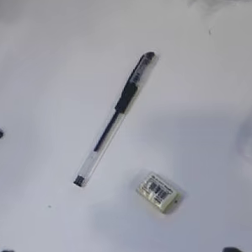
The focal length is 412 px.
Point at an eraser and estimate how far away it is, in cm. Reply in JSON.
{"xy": [158, 191], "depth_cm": 35.9}
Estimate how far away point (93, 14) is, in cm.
45.2
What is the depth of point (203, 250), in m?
0.345
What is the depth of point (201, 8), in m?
0.419
